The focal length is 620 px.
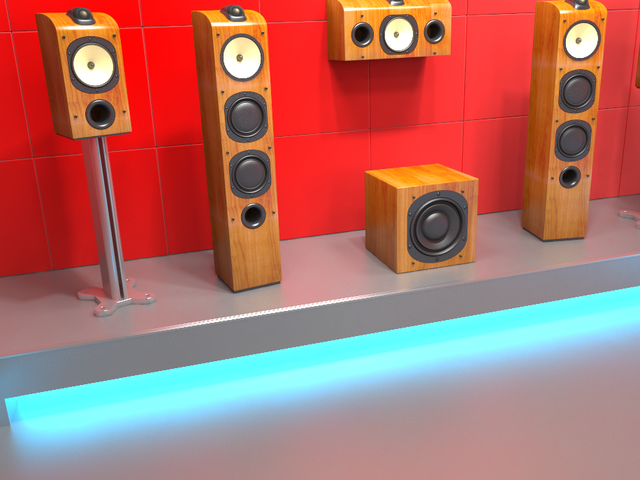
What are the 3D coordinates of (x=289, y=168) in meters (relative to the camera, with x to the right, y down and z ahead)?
(-0.14, -0.34, 2.90)

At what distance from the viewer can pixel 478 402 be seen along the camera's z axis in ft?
6.84

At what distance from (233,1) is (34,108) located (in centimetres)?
93

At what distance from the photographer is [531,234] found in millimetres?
2946

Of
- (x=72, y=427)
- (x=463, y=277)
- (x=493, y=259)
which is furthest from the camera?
(x=493, y=259)

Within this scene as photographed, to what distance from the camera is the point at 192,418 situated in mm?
2048

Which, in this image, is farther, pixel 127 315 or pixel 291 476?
pixel 127 315

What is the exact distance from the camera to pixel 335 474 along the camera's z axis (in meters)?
1.77

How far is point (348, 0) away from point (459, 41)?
67 centimetres

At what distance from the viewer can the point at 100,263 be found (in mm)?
2339

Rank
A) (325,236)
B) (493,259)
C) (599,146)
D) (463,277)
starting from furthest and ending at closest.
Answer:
(599,146), (325,236), (493,259), (463,277)

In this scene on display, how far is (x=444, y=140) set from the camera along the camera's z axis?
3097 millimetres

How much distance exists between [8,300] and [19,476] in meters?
0.83

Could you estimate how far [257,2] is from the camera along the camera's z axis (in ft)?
8.66

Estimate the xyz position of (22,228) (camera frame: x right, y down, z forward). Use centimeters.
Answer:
(-127, -5, 262)

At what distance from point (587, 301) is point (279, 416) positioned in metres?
1.56

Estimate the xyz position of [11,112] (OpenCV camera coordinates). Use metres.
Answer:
(-1.25, -0.51, 2.48)

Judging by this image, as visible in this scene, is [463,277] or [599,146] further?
[599,146]

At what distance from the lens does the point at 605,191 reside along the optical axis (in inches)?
137

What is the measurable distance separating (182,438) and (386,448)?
0.64 m

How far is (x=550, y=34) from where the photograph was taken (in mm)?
2616

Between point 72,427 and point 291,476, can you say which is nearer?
point 291,476

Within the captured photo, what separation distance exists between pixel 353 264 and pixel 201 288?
2.13ft
